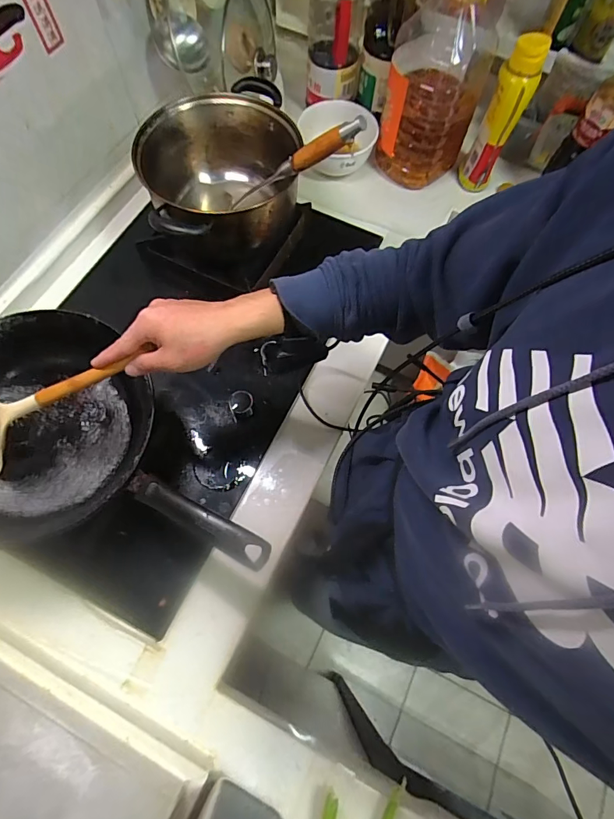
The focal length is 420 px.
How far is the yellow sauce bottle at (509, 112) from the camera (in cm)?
78.2
